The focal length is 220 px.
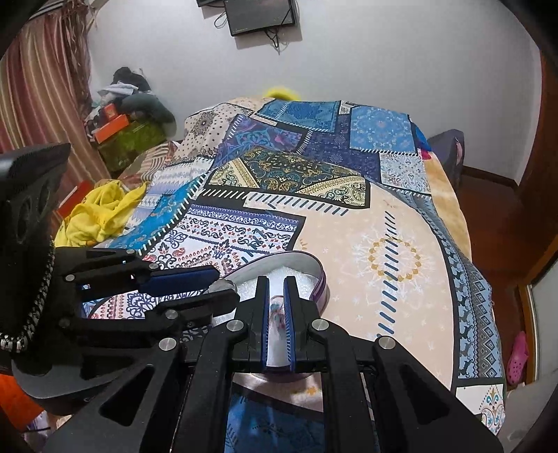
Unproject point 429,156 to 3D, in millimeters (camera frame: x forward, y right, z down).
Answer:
(438, 422, -198)

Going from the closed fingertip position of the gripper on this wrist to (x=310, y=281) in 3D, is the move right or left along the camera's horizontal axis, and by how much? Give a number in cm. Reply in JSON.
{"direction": "right", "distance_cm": 3.0}

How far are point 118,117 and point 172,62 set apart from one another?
568 mm

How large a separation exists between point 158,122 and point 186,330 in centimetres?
187.0

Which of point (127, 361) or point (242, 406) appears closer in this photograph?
point (127, 361)

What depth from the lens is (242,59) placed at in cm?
105.5

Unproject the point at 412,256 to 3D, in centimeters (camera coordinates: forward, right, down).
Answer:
(17.6, 13.6, 2.5)

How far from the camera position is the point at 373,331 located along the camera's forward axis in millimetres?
136

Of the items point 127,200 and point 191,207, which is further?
point 127,200

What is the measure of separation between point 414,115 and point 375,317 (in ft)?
4.754

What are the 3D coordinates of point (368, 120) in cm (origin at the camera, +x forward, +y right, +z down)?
(54.1, 29.2, -33.2)

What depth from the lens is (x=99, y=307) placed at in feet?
0.572

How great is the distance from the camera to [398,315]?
139mm

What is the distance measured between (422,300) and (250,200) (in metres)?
0.234

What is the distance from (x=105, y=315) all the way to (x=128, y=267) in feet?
0.393

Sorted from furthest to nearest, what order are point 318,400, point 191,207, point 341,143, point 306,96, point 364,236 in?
1. point 306,96
2. point 341,143
3. point 191,207
4. point 364,236
5. point 318,400

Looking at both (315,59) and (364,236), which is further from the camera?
(315,59)

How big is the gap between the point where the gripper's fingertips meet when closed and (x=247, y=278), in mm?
59

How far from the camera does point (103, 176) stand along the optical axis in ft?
4.594

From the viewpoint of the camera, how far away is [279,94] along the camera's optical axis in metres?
1.198

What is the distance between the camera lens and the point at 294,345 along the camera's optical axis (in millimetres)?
72

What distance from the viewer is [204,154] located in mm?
516

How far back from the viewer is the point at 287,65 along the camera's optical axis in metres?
1.037

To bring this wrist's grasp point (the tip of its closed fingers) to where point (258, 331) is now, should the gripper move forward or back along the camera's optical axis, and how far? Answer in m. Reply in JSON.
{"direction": "back", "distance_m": 0.053}

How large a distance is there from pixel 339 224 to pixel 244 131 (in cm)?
41.1

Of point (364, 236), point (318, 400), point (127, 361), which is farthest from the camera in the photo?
point (364, 236)

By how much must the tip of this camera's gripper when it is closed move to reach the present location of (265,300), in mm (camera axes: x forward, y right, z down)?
(-34, -4, -4)
